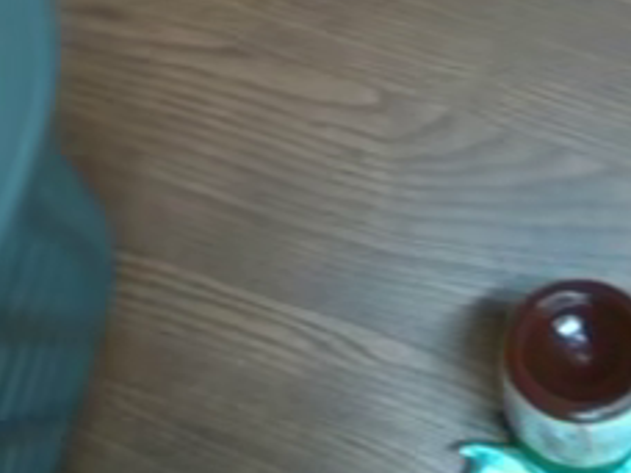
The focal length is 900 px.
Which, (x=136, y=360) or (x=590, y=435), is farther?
(x=136, y=360)

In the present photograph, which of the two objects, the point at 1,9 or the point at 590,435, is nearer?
the point at 1,9

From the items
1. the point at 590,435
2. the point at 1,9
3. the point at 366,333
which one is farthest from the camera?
the point at 366,333

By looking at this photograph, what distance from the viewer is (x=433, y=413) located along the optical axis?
1.489ft

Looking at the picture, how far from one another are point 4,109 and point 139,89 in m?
0.295

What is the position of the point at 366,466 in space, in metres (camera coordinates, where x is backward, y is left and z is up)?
(-0.451, -0.026, -0.114)

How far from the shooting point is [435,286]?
463 mm

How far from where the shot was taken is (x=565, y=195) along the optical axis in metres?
0.468

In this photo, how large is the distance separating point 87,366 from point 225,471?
89 mm

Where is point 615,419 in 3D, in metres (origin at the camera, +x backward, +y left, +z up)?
(-0.355, -0.119, -0.072)

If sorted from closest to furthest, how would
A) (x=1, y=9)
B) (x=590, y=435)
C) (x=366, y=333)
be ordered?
(x=1, y=9) < (x=590, y=435) < (x=366, y=333)

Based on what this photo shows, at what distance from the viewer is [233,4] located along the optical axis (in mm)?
490

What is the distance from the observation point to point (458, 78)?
0.480m

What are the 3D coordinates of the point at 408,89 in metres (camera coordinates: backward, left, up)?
(-0.480, -0.050, 0.079)

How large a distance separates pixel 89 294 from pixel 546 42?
10.74 inches

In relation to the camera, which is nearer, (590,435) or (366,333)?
(590,435)

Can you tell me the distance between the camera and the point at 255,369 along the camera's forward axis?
1.509ft

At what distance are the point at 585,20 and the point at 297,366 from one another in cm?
24.1

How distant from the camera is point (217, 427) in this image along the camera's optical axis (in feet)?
1.496

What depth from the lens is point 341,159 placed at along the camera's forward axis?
47.5cm

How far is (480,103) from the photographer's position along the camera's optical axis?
478 millimetres

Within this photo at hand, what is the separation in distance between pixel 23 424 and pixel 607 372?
227 mm

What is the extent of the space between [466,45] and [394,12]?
0.043 meters
